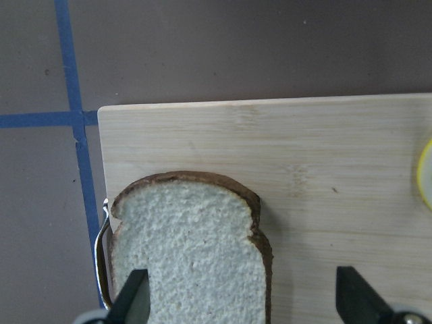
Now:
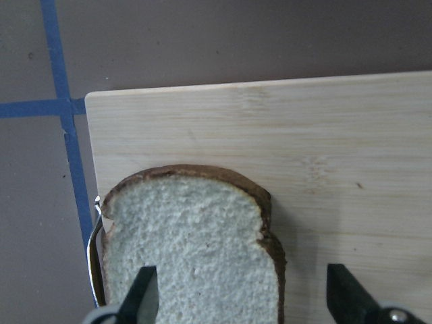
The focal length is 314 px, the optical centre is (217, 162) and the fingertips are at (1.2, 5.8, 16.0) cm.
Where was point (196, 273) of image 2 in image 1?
[194, 266]
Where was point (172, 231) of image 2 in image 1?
[174, 230]
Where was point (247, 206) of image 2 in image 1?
[239, 207]
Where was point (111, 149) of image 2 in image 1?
[120, 157]
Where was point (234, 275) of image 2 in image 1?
[228, 268]
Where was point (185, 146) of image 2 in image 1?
[186, 155]
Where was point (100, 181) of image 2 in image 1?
[110, 185]
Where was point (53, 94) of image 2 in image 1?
[67, 107]
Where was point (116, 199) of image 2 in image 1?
[124, 201]
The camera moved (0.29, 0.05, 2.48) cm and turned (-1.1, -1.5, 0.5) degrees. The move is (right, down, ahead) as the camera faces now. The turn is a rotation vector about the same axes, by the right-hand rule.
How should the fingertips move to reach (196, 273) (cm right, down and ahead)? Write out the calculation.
Same point in image 1: (194, 266)
Lens distortion: small
Corrected for the turn = (194, 266) rotated by (1.1, 1.5, -0.5) degrees = (203, 259)
Disparity in y = 259 − 273 = -14 px
Pixels from centre = 259 − 162 = 97 px
Depth = (focal length × move down − pixels from centre × move ahead) ÷ disparity = (314 × 0.05 − 97 × 2.48) ÷ (-14) = (15.7 − 240.56) ÷ (-14) = -224.86 ÷ (-14) = 16.1 cm
Right of the camera = (x − centre x) × depth ÷ focal length = (196 − 217) × 16.1 ÷ 314 = -1.1 cm
Down from the camera = (y − centre y) × depth ÷ focal length = (273 − 162) × 16.1 ÷ 314 = 5.7 cm
Offset = (right, down, depth) − fingertips = (-1.1, 5.7, 16.1) − (1.2, 5.8, 16.0) = (-2.3, -0.1, 0.1) cm
Between the fingers? maybe
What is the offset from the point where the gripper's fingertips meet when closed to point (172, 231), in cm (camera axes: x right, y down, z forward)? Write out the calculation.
Same point in image 1: (174, 230)
Lens distortion: small
Corrected for the turn = (174, 230) rotated by (1.1, 1.5, -0.5) degrees = (183, 224)
Disparity in x = 183 − 172 = 11 px
Pixels from centre = 183 − 217 = -34 px
Depth = (focal length × move right − pixels from centre × move ahead) ÷ disparity = (314 × 0.29 − (-34) × 2.48) ÷ 11 = (91.06 − (-84.32)) ÷ 11 = 175.38 ÷ 11 = 15.9 cm
Right of the camera = (x − centre x) × depth ÷ focal length = (172 − 217) × 15.9 ÷ 314 = -2.3 cm
Down from the camera = (y − centre y) × depth ÷ focal length = (231 − 162) × 15.9 ÷ 314 = 3.5 cm
Offset = (right, down, depth) − fingertips = (-2.3, 3.5, 15.9) − (1.2, 5.8, 16.0) = (-3.5, -2.3, -0.1) cm
Between the fingers? no
